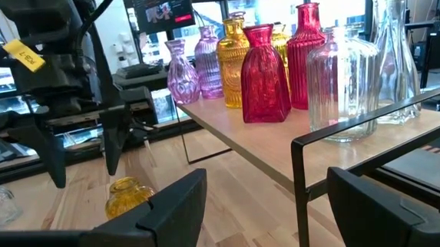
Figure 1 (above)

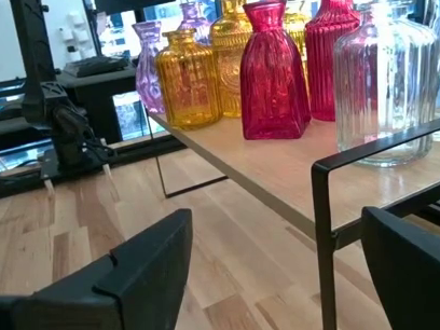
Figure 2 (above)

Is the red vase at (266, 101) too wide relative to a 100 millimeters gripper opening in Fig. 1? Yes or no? no
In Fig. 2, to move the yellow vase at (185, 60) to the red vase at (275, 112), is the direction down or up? down
